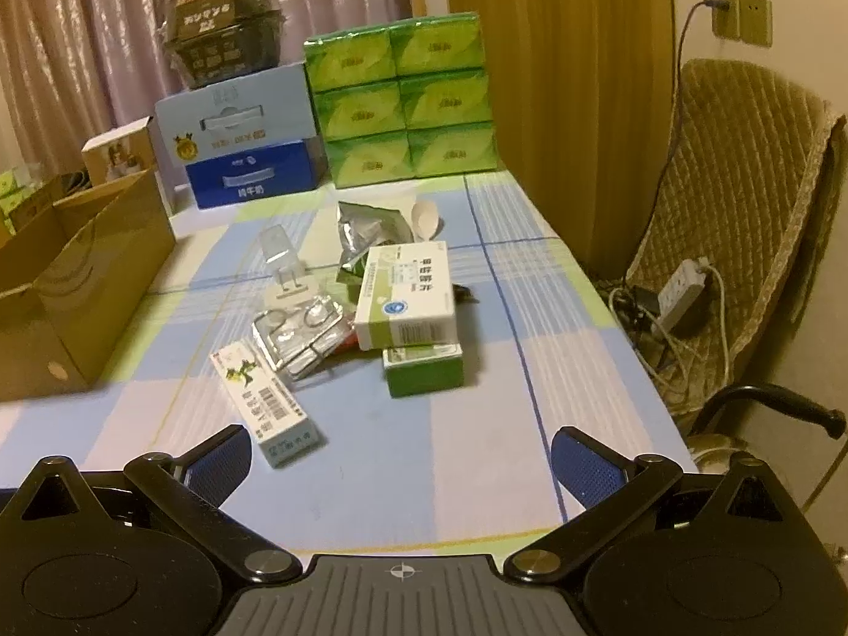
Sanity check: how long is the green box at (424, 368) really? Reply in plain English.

I'd say 57mm.

